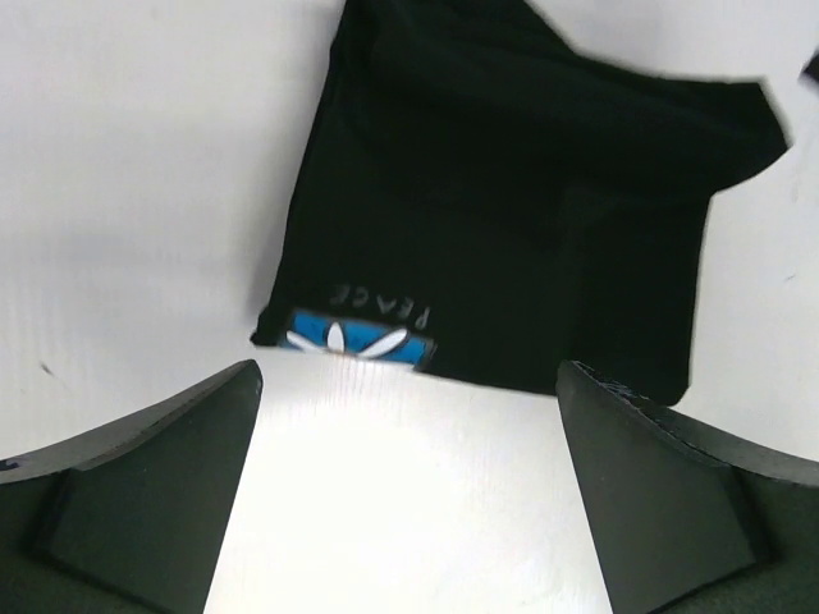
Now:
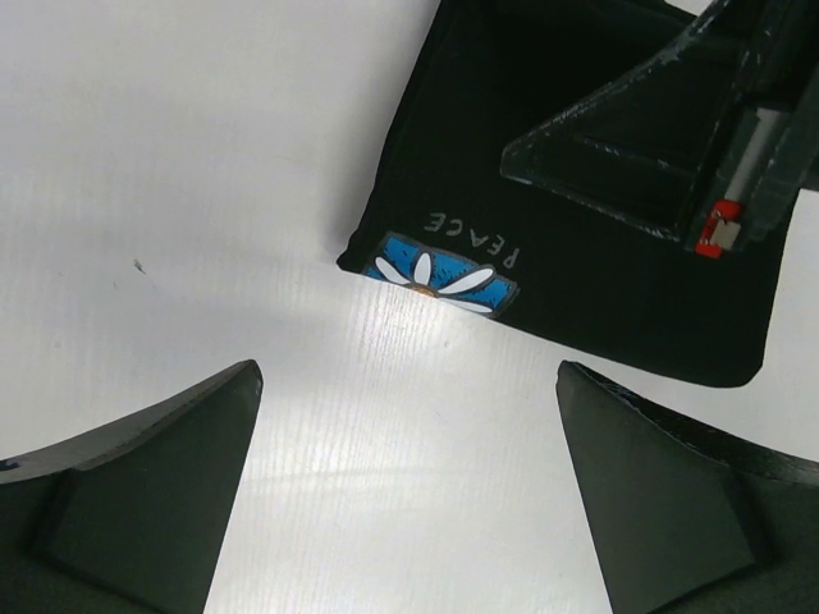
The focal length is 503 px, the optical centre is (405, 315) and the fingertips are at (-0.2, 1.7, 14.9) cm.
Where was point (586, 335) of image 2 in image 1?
[513, 375]
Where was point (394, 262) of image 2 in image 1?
[306, 335]
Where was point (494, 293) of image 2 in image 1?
[412, 351]
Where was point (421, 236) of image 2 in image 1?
[328, 308]
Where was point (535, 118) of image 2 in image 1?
[432, 182]
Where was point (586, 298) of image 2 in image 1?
[507, 343]
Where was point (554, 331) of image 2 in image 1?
[481, 375]
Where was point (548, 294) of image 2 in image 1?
[467, 345]
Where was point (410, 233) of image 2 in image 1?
[316, 307]
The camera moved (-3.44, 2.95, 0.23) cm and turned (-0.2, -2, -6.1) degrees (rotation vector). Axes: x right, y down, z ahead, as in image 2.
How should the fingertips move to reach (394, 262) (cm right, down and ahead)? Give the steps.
In image 1: (306, 335)
Lens distortion: small
Without the rotation = (306, 335) rotated by (0.2, 2, 6.1) degrees = (323, 323)
Parallax in x = 323 - 394 = -71 px
Pixels from centre = 323 - 405 = -82 px
Depth = (focal length · move right - pixels from centre · move ahead) / parallax = (503 · (-3.44) - (-82) · 0.23) / (-71) = (-1730.32 - (-18.86)) / (-71) = -1711.46 / (-71) = 24.1 cm
Right of the camera = (x - centre x) · depth / focal length = (394 - 405) · 24.1 / 503 = -0.5 cm
Down from the camera = (y - centre y) · depth / focal length = (262 - 315) · 24.1 / 503 = -2.5 cm
From the fingertips = (right, down, depth) - fingertips = (-0.5, -2.5, 24.1) - (-0.2, 1.7, 14.9) = (-0.3, -4.2, 9.2) cm
Between the fingers? no
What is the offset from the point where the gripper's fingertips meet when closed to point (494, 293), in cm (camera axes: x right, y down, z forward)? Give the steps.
In image 1: (412, 351)
Lens distortion: small
Without the rotation = (412, 351) rotated by (0.2, 2, 6.1) degrees = (426, 351)
Parallax in x = 426 - 494 = -68 px
Pixels from centre = 426 - 405 = 21 px
Depth = (focal length · move right - pixels from centre · move ahead) / parallax = (503 · (-3.44) - 21 · 0.23) / (-68) = (-1730.32 - 4.83) / (-68) = -1735.15 / (-68) = 25.5 cm
Right of the camera = (x - centre x) · depth / focal length = (494 - 405) · 25.5 / 503 = 4.5 cm
Down from the camera = (y - centre y) · depth / focal length = (293 - 315) · 25.5 / 503 = -1.1 cm
From the fingertips = (right, down, depth) - fingertips = (4.5, -1.1, 25.5) - (-0.2, 1.7, 14.9) = (4.7, -2.8, 10.6) cm
Between the fingers? no
